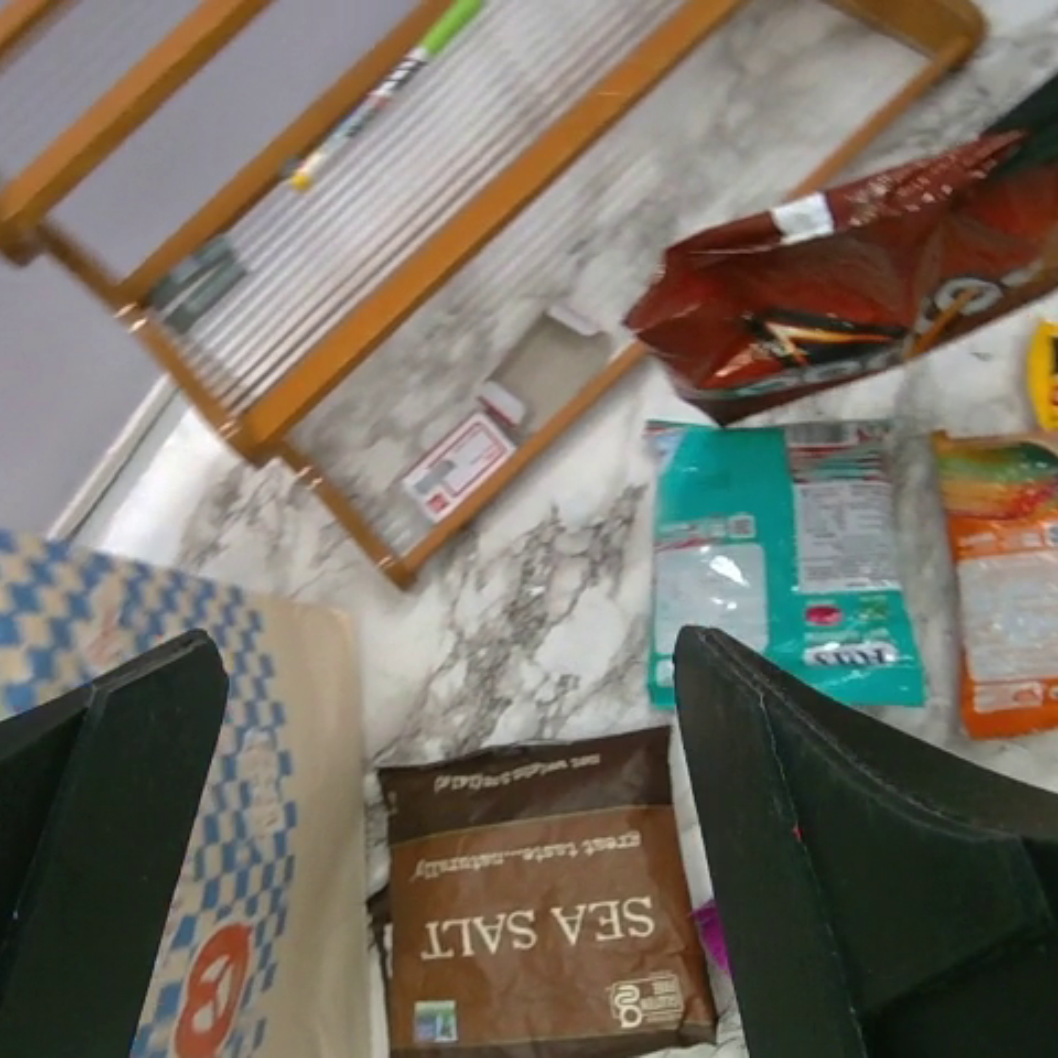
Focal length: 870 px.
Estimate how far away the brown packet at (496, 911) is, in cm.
45.4
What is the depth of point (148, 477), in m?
0.627
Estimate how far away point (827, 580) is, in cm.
44.3
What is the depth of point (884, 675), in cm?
42.5
